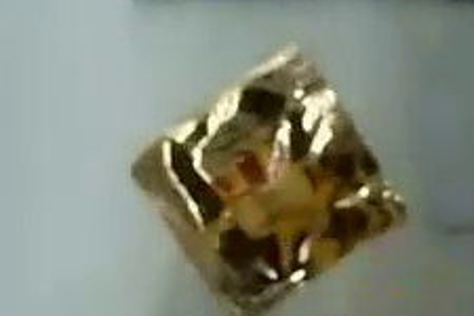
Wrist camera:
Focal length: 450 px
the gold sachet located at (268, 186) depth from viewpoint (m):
0.130
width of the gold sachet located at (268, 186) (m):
0.063
